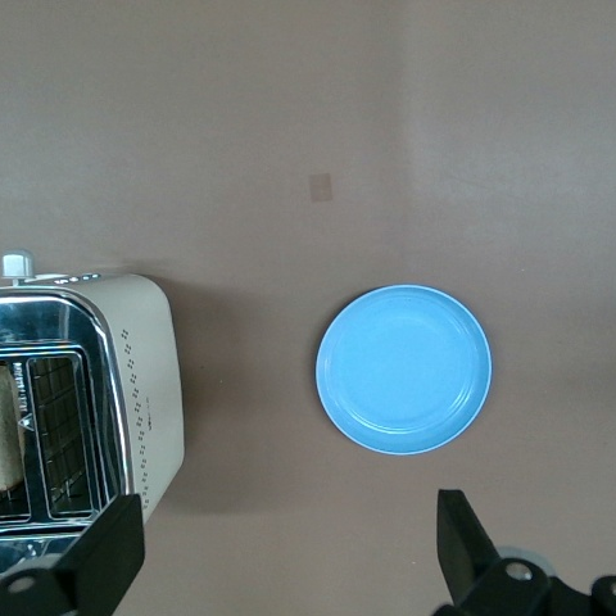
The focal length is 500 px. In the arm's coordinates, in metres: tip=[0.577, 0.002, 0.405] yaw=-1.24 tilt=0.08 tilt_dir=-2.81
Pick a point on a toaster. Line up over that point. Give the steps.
Toaster: pixel (85, 340)
Going straight down, the gripper lands at: (315, 307)
Gap right in the picture ≈ -0.179 m
Gap up in the picture ≈ 0.006 m, ignoring height (the point only appears below the landing spot because of the viewpoint)
Picture right, in the arm's axes = (cos(yaw), sin(yaw)) = (cos(-1.24), sin(-1.24)) = (0.325, -0.946)
Picture up, in the arm's axes = (-sin(yaw), cos(yaw)) = (0.946, 0.325)
Move = gap right · picture right + gap up · picture up = -0.179 · (0.325, -0.946) + 0.006 · (0.946, 0.325) = (-0.052, 0.171) m
New position = tip + move = (0.577, 0.002) + (-0.052, 0.171) = (0.525, 0.173) m
Distance to move = √((-0.052)² + 0.171²) = 0.179 m
Lined up before the move (within 0.02 m)? 0.179 ≥ 0.02, so no
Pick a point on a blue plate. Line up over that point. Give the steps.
Blue plate: pixel (404, 358)
Going straight down, the gripper lands at: (315, 307)
Gap right in the picture ≈ 0.101 m
Gap up in the picture ≈ -0.060 m
Picture right, in the arm's axes = (cos(yaw), sin(yaw)) = (cos(-1.24), sin(-1.24)) = (0.325, -0.946)
Picture up, in the arm's axes = (-sin(yaw), cos(yaw)) = (0.946, 0.325)
Move = gap right · picture right + gap up · picture up = 0.101 · (0.325, -0.946) + (-0.060) · (0.946, 0.325) = (-0.024, -0.115) m
New position = tip + move = (0.577, 0.002) + (-0.024, -0.115) = (0.553, -0.113) m
Distance to move = √((-0.024)² + (-0.115)²) = 0.117 m
Lined up before the move (within 0.02 m)? 0.117 ≥ 0.02, so no
